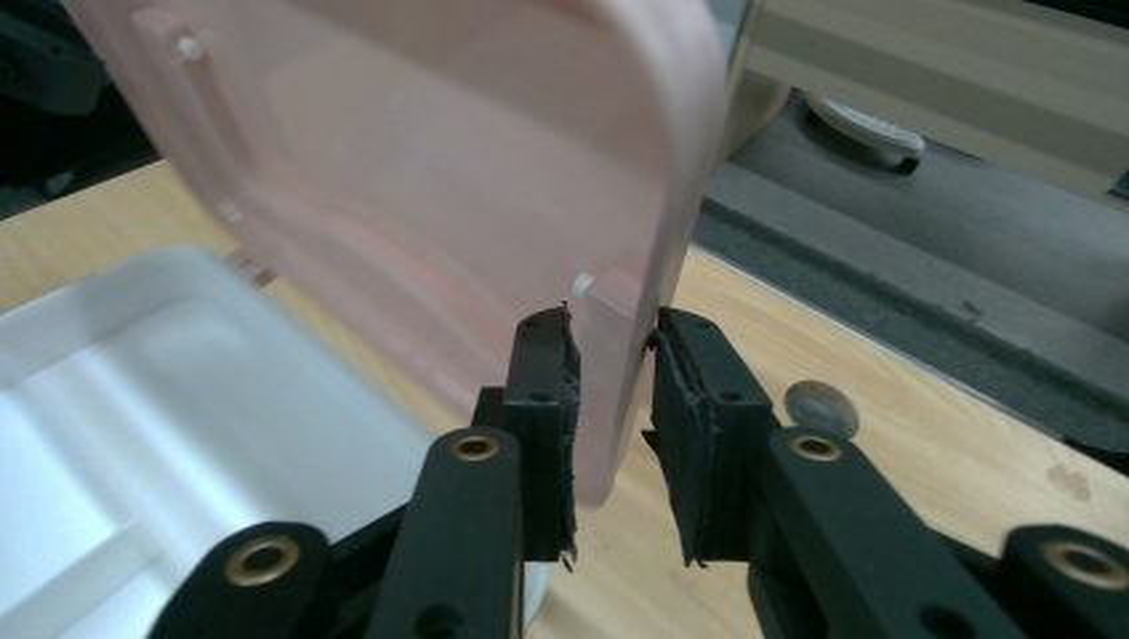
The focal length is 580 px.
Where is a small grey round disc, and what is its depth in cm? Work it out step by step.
Location: (810, 406)
Opposite edges: (783, 396), (858, 416)
Size in pixels = √((858 - 783)² + (416 - 396)²) = 78 px
Actual size ≈ 5.0 cm
Depth = focal length × actual size / size in pixels = 580 × 5.0 / 78 = 37.2 cm
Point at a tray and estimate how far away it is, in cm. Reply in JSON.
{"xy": [137, 400], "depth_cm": 32.9}
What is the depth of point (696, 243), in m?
1.411
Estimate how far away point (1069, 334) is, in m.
1.302
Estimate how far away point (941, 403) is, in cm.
39.6
